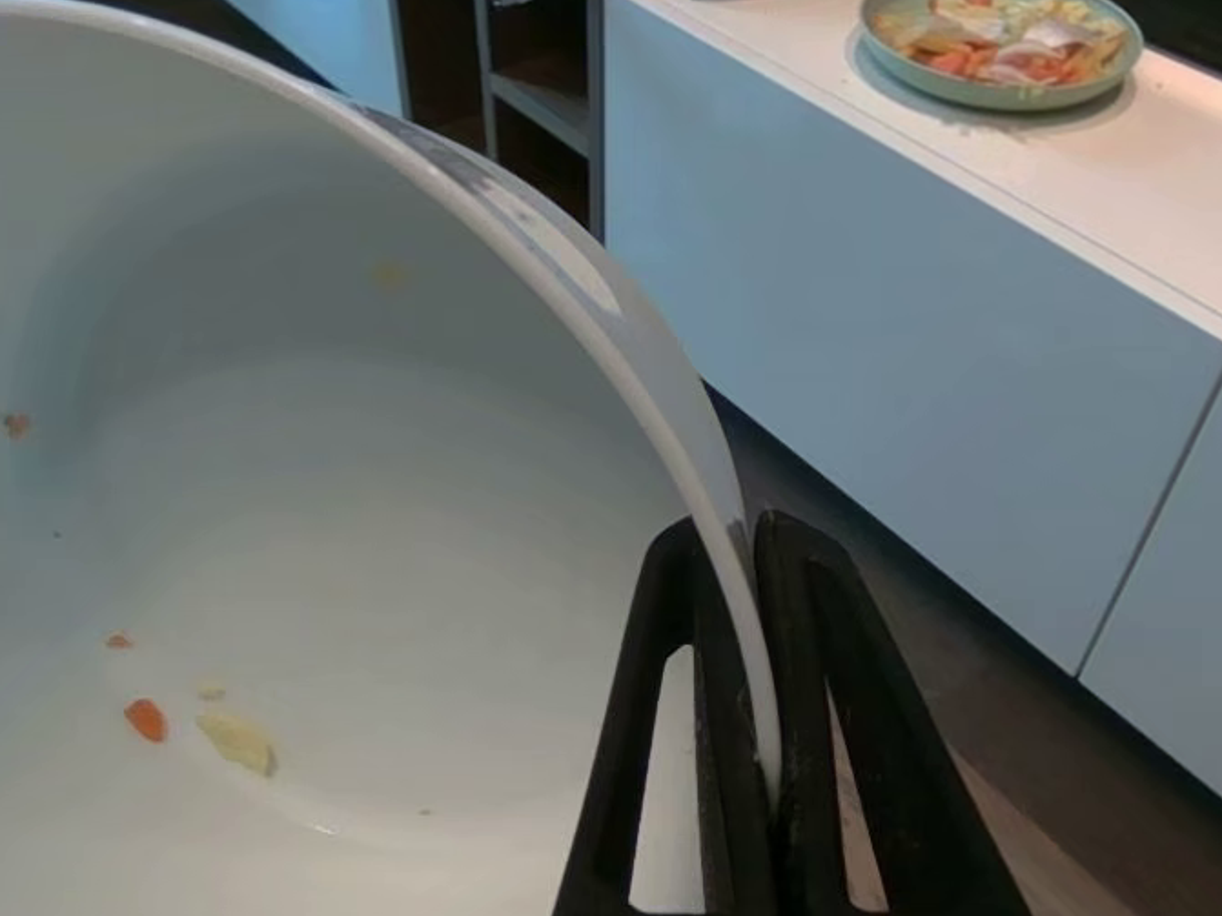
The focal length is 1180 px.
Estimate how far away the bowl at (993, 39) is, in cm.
81.3
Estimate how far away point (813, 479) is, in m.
1.124
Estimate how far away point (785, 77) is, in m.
0.803
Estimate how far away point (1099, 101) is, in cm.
78.7
